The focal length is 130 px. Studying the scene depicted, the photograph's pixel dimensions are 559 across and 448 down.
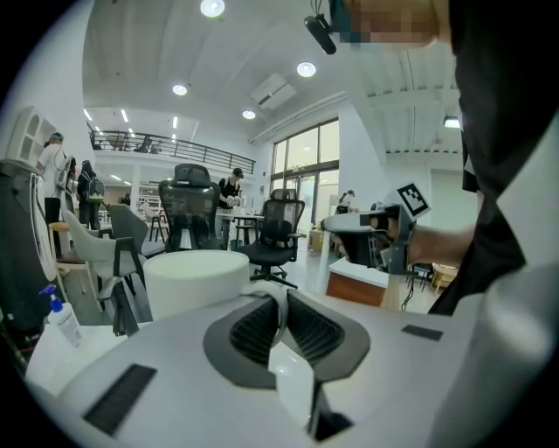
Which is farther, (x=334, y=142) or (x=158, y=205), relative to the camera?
(x=158, y=205)

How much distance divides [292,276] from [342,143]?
12.729 ft

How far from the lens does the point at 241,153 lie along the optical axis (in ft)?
19.21

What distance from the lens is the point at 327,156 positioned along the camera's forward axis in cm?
402.3

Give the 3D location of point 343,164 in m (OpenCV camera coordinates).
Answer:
(1.815, -1.692, 3.362)

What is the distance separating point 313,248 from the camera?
338.3 cm

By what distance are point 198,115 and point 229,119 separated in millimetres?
1412

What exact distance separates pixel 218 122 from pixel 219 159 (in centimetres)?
182.7

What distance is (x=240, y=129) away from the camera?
17.950 feet

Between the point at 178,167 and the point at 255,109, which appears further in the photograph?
the point at 255,109

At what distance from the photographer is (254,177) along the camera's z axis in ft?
20.38

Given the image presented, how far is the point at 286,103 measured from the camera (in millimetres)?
4103

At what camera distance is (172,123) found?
12.674 ft

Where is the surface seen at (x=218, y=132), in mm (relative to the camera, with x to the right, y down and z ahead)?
(-2808, -4224, 5042)

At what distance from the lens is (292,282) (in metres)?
1.69

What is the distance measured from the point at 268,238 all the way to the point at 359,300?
114.9 centimetres

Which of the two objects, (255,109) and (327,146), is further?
(255,109)
